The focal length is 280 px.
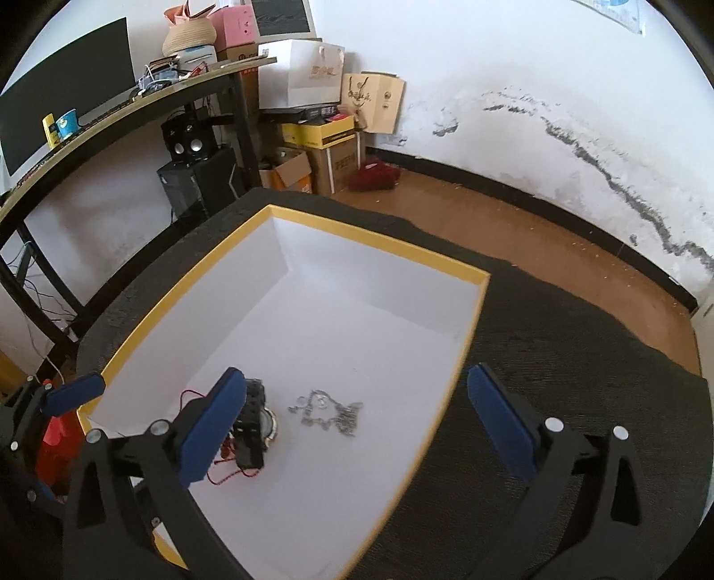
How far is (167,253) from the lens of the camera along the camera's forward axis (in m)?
0.416

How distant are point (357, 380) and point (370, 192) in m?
1.255

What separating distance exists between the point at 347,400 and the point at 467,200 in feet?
4.355

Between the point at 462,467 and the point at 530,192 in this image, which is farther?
the point at 530,192

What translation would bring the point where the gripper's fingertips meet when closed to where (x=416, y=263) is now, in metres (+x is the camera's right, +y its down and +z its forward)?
(0.049, -0.061, 0.106)

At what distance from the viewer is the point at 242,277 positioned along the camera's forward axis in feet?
0.948

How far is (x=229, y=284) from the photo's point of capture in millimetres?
272

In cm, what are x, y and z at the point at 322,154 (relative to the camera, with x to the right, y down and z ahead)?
(-16.7, -63.2, 113.6)

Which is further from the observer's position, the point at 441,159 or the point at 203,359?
the point at 441,159

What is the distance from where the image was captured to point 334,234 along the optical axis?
10.41 inches

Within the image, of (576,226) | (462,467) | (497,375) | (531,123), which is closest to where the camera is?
(462,467)

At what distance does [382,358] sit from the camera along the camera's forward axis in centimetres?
27.5

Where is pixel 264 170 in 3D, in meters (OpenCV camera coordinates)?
(-0.396, -0.515, 1.024)

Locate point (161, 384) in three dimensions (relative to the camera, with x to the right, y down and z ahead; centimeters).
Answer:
(-20.5, 9.5, 21.7)

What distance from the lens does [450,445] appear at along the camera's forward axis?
215 mm

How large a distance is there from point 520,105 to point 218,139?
1471mm

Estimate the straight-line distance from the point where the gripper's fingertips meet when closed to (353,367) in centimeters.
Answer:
14.6

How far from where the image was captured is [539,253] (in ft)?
3.394

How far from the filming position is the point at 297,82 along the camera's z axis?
91.0 cm

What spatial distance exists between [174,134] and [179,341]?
0.963m

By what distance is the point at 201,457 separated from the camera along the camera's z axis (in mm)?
64

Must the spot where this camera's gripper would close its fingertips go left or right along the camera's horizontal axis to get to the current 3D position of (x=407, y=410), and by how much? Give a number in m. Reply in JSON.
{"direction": "right", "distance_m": 0.045}

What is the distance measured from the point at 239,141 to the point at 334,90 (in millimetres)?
737

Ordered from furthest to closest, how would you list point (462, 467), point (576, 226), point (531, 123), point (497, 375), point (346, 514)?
point (576, 226) → point (531, 123) → point (497, 375) → point (462, 467) → point (346, 514)

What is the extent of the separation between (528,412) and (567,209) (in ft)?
5.000

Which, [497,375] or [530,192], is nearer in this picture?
[497,375]

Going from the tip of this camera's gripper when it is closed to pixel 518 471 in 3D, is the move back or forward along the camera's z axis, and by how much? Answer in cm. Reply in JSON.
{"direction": "back", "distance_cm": 7.0}
